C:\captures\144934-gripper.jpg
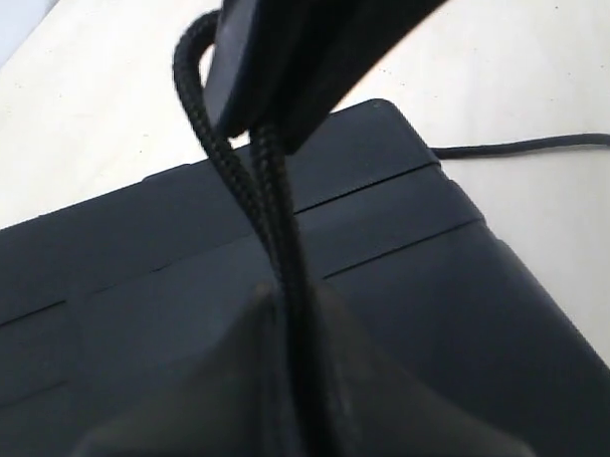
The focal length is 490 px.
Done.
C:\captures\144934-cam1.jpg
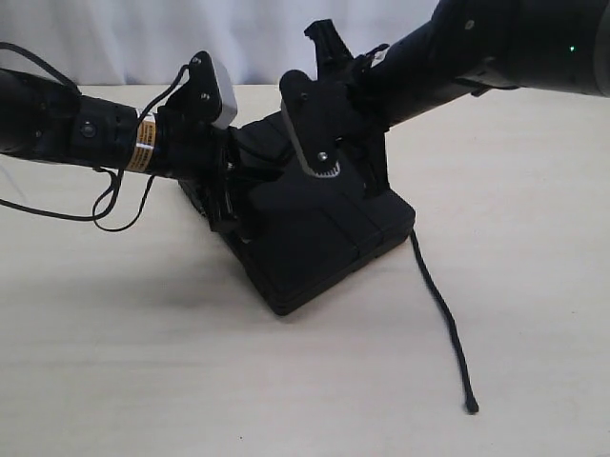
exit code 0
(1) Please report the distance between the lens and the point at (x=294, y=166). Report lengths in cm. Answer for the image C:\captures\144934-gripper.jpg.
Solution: 25.4 centimetres.
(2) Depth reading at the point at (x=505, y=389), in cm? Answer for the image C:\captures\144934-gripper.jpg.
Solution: 18.0 centimetres.
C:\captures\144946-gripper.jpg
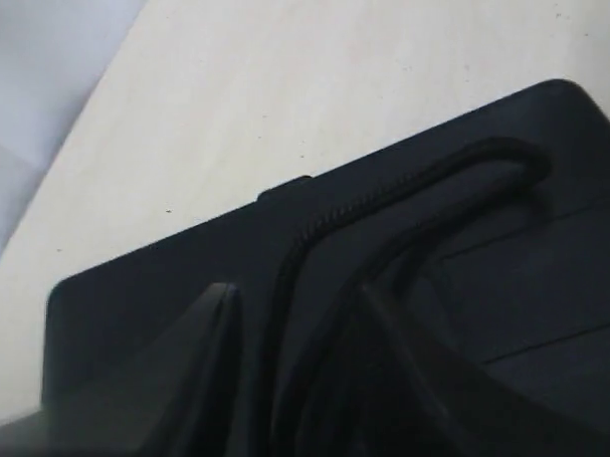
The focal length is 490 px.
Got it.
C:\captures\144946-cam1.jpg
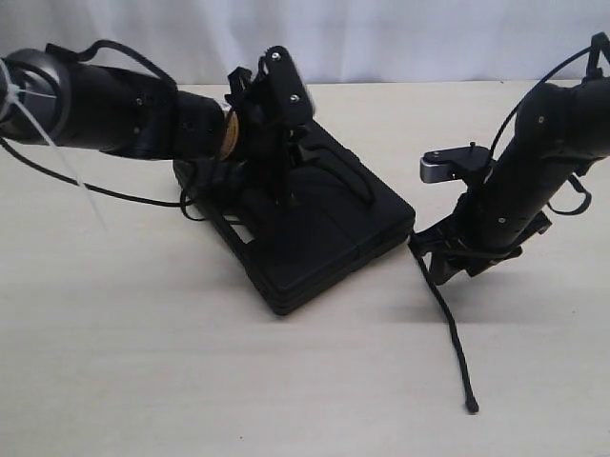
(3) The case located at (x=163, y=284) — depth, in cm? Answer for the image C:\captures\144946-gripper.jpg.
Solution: 22.8 centimetres.
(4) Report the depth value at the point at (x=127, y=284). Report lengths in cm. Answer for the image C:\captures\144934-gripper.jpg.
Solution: 22.4 centimetres.
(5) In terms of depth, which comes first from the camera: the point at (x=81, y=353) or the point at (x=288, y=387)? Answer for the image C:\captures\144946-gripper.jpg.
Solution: The point at (x=288, y=387).
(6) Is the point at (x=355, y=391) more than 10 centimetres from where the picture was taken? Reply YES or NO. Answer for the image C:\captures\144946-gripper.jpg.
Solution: YES.
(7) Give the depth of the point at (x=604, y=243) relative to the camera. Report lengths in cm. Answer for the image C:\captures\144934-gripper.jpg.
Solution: 26.7 centimetres.
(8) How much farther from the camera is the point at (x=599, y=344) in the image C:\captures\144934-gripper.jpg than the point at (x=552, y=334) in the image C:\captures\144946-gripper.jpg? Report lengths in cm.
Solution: 7.7 centimetres.
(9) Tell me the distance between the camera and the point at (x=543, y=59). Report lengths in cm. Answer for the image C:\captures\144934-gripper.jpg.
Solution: 35.7 centimetres.
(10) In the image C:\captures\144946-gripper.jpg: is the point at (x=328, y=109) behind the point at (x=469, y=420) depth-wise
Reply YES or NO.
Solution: YES.
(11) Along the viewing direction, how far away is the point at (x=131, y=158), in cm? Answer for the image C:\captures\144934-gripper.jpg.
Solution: 36.5 centimetres.
